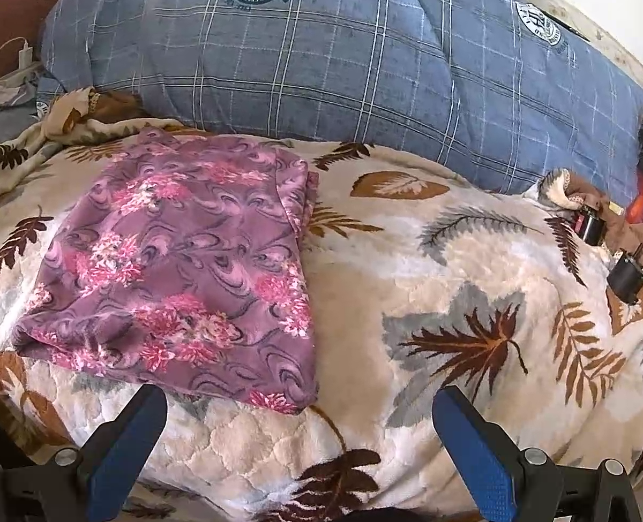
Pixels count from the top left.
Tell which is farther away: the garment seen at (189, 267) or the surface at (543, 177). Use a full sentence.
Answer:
Between the garment seen at (189, 267) and the surface at (543, 177), the object deeper in the scene is the surface at (543, 177).
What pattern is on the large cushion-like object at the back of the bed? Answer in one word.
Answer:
Plaid
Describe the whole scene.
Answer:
A folded purple-pink cloth with flowers and swirls lies on the left side of a cream blanket printed with brown and grey leaves. A long blue plaid pillow or cushion stretches across the back, and some small black objects sit near the right edge. Two black gripper fingers reach in from the bottom of the view, with nothing held between them.
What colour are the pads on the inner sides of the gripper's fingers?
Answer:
Blue
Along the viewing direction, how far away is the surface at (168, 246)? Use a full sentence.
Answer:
The surface at (168, 246) has a depth from the camera of 20.5 centimetres.
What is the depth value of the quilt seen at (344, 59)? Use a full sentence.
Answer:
The estimated depth of the quilt seen at (344, 59) from the camera is 47.7 centimetres.
